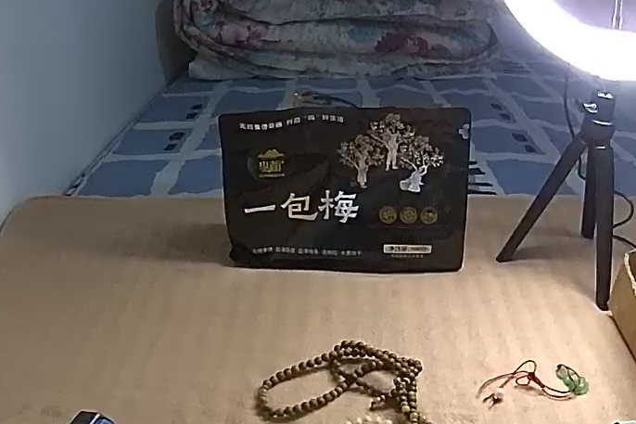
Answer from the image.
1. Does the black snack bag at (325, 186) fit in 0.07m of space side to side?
no
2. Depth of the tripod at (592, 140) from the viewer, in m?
I'd say 0.500m.
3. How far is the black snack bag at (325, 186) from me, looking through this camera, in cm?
Close to 54.7cm.
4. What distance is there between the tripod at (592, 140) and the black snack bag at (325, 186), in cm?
They're about 26.1cm apart.
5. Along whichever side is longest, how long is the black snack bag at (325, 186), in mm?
Around 234mm, longest side.
